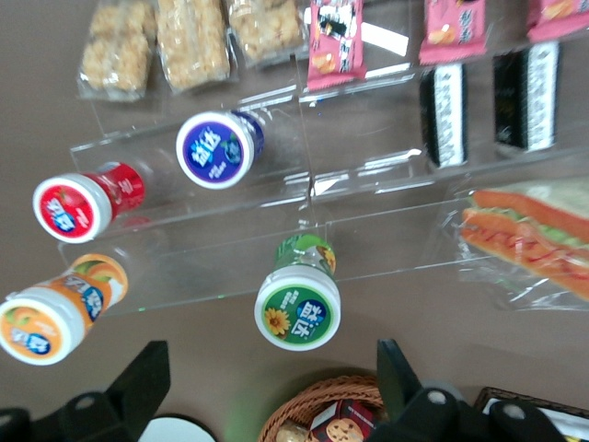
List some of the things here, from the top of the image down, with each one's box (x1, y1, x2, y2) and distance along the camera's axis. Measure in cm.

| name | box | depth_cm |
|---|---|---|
| pink snack package | [420, 0, 486, 64] | 31.1 |
| pink snack package | [307, 0, 366, 90] | 32.1 |
| black snack package | [493, 41, 560, 155] | 25.1 |
| black snack package | [420, 64, 468, 169] | 25.6 |
| wrapped sandwich | [461, 177, 589, 300] | 21.5 |
| orange gum bottle | [0, 253, 129, 366] | 23.7 |
| brown wicker basket | [258, 376, 383, 442] | 48.4 |

